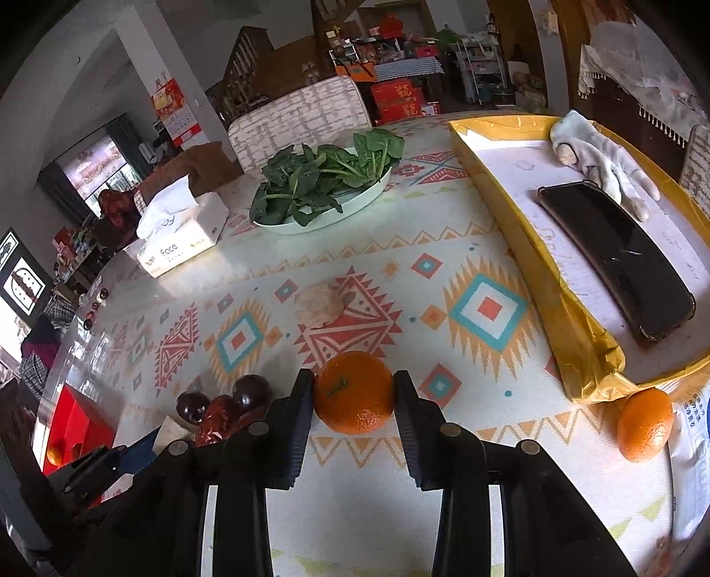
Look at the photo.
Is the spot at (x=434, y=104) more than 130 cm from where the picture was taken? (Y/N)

Y.

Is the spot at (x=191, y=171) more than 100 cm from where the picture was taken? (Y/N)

N.

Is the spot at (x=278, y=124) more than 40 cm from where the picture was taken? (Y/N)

Y.

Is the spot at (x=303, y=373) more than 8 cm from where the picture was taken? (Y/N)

Y.

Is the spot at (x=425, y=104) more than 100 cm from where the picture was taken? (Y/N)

Y.

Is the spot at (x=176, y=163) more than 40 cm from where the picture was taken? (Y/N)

Y.

